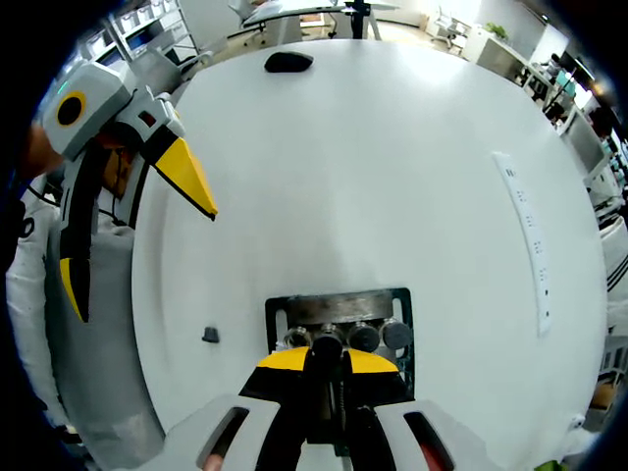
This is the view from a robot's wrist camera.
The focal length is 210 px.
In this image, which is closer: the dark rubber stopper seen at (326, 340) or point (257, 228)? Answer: the dark rubber stopper seen at (326, 340)
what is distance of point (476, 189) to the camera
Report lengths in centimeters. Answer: around 21.6 centimeters
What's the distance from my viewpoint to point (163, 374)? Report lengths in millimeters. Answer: around 171 millimeters
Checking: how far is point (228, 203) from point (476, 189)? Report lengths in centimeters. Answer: around 31.7 centimeters
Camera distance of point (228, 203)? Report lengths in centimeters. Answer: around 21.9 centimeters
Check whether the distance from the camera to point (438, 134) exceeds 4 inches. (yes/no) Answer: yes
